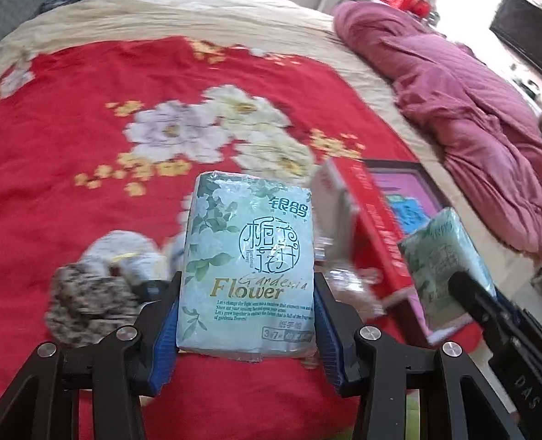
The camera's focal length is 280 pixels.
please estimate depth for the spot at column 243, row 345
In inches, please.
3.7

Between the spot at column 35, row 258 and the spot at column 104, row 417, how far is it (inches)?
10.6

How far is the spot at column 35, row 258 from where the picture was taken (inches)?
8.5

How far into the scene is the spot at column 102, row 302, counting from the camera (inches)?
7.3

